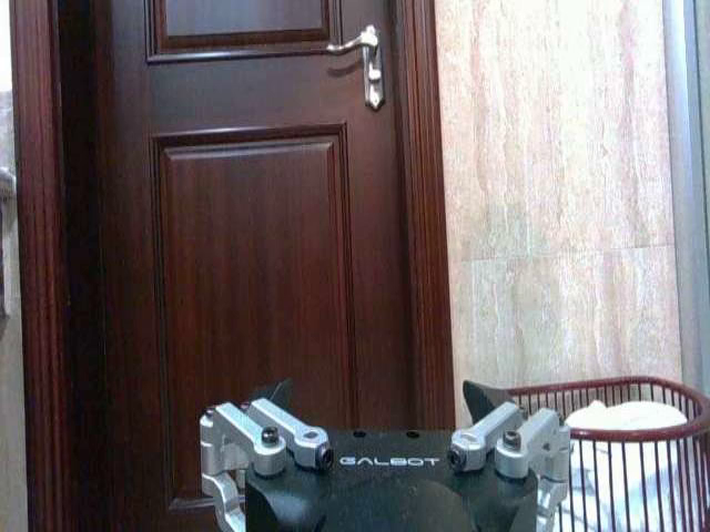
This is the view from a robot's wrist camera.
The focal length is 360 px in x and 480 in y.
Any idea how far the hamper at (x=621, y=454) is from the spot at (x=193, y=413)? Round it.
77 cm
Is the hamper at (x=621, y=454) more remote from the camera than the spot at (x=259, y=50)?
No
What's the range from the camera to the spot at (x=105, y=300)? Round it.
76 cm
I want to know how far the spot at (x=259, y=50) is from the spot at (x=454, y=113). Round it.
44 cm
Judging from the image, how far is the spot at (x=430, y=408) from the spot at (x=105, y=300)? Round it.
70 cm
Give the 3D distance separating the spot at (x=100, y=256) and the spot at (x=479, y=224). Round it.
79 cm
